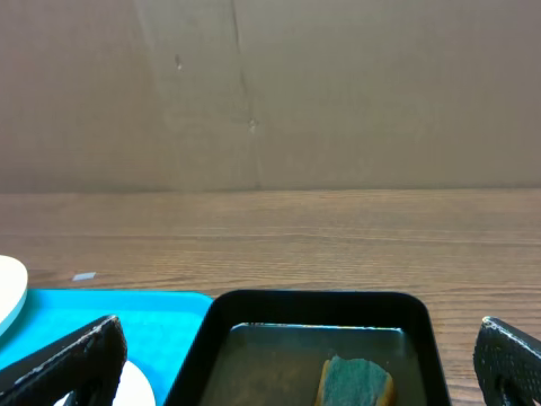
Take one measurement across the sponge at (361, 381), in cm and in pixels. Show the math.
Real size ≈ 5.0 cm
Edges: (320, 381), (391, 381)
Apparent size = 391 - 320 = 71 px
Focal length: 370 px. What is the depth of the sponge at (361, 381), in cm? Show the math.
Depth = focal length * real size / apparent size = 370 * 5.0 / 71 = 26.1 cm
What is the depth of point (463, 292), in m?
0.372
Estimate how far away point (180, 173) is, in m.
0.654
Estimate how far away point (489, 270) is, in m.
0.401
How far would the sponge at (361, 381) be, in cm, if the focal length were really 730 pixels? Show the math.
Depth = focal length * real size / apparent size = 730 * 5.0 / 71 = 51.4 cm
